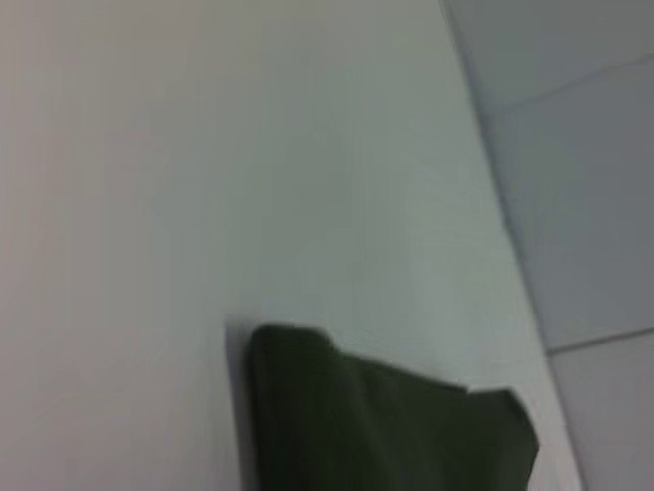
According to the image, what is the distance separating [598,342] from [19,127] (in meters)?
0.80

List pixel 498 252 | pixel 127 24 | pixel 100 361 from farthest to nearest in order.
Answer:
pixel 498 252 > pixel 127 24 > pixel 100 361

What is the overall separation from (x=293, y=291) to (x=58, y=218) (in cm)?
13.3

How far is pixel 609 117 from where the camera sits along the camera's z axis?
2.880 ft

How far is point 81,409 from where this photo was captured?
0.17 metres

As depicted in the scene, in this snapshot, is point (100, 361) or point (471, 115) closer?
point (100, 361)

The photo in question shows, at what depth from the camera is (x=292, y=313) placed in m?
0.29

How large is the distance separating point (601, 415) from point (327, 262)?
2.012 ft

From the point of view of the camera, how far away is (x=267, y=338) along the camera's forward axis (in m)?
0.25

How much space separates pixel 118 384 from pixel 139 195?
0.07 meters

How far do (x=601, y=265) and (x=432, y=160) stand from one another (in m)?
0.35

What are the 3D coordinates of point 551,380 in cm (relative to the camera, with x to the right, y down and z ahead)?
(30.4, 17.1, 82.5)

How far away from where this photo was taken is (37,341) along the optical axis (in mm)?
169

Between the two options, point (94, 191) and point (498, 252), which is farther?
point (498, 252)

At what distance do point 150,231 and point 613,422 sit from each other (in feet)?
2.45

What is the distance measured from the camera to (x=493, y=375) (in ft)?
1.88

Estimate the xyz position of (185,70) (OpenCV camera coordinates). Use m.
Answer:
(-0.060, -0.080, 0.280)

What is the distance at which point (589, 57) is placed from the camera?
2.993 ft

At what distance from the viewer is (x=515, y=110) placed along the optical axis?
954mm

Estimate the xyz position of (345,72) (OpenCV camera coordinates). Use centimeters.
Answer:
(2.0, -13.6, 47.9)

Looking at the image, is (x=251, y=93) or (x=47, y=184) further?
(x=251, y=93)

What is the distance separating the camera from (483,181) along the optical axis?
0.86m

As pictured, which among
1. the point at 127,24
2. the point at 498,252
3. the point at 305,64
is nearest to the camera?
the point at 127,24
